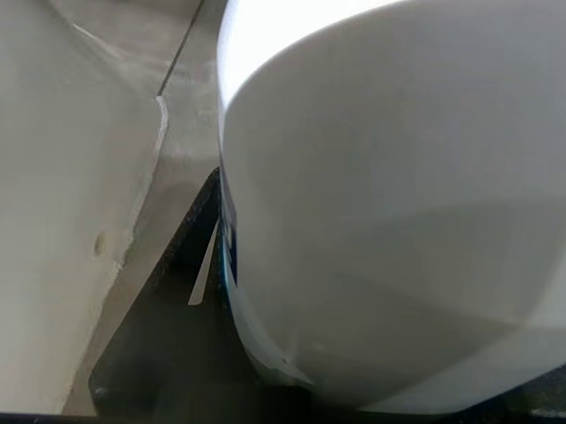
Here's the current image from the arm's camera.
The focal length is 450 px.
Query: Need depth of the spot at <200, 99> from the camera. Give it in mm.
Result: 370
Query: Which has the larger depth value, the spot at <45, 311> or the spot at <142, 209>?
Result: spot at <142, 209>
Query: Please report the distance between the lens and the spot at <184, 125>. Give it in mm.
Result: 363
Query: How far is the spot at <142, 209> away from the spot at <200, 99> (mm)?
Result: 104
Query: Now determine: the spot at <166, 82> or the spot at <4, 312>, which is farther from the camera?
Result: spot at <166, 82>
Query: How far is the spot at <184, 125> from the spot at <189, 83> (mm)?
Result: 38
Query: From where this photo was taken, how far away is the spot at <189, 83> (mm)?
Result: 372
